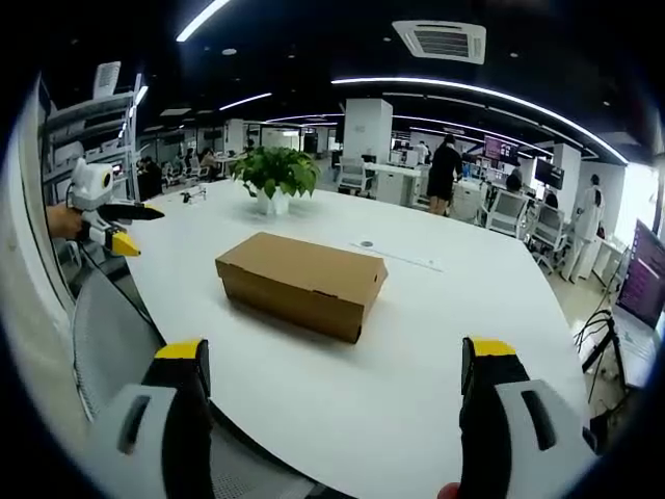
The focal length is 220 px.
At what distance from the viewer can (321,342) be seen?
1.124 feet

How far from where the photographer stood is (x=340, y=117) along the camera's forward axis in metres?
5.246

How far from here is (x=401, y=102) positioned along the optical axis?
4.988m

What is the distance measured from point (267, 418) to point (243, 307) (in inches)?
9.39

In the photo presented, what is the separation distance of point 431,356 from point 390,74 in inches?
180.11

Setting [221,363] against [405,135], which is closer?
[221,363]

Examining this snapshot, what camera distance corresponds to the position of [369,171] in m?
3.464

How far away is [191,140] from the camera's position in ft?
16.540

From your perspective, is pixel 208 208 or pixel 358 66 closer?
pixel 208 208

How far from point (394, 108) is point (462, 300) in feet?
21.617

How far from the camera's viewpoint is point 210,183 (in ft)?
5.455

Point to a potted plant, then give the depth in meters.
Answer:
(275, 178), 0.807 meters

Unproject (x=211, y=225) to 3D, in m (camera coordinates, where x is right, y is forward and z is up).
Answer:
(-0.501, 0.801, 0.085)

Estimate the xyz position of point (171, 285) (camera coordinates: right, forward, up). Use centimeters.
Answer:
(-40.2, 43.2, -9.9)

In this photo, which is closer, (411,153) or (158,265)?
(158,265)

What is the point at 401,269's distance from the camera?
56.7 centimetres

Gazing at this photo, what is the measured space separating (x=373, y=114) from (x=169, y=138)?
586.4 centimetres

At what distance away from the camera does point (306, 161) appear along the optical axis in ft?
2.831
